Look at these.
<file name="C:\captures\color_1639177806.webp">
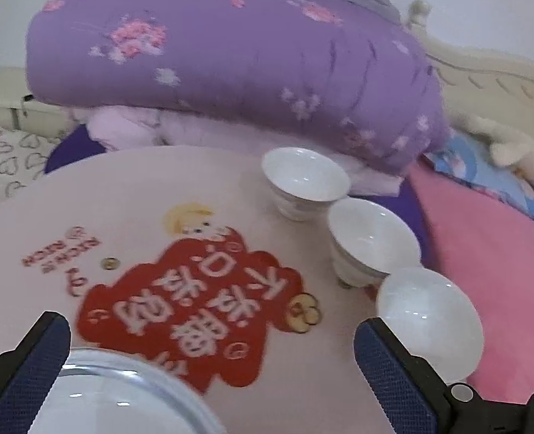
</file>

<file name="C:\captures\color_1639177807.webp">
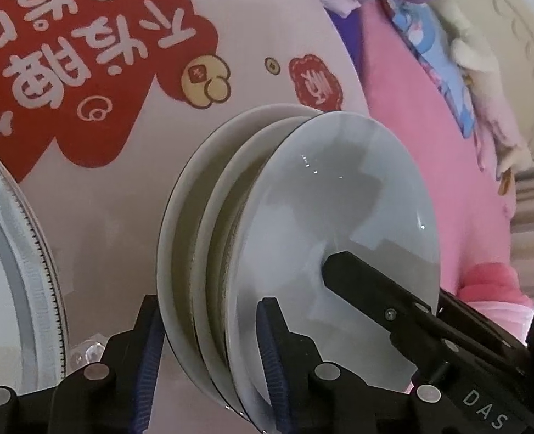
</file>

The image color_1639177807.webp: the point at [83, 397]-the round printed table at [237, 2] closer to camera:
The point at [83, 397].
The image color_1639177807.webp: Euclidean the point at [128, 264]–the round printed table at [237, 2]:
0.25 m.
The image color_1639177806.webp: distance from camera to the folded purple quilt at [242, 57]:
0.60 m.
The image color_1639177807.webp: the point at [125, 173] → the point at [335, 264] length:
0.13 m.
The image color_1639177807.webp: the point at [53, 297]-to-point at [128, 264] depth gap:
0.07 m.
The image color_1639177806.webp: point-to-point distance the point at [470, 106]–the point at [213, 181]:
1.29 m.
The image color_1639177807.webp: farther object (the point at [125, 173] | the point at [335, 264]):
The point at [125, 173].
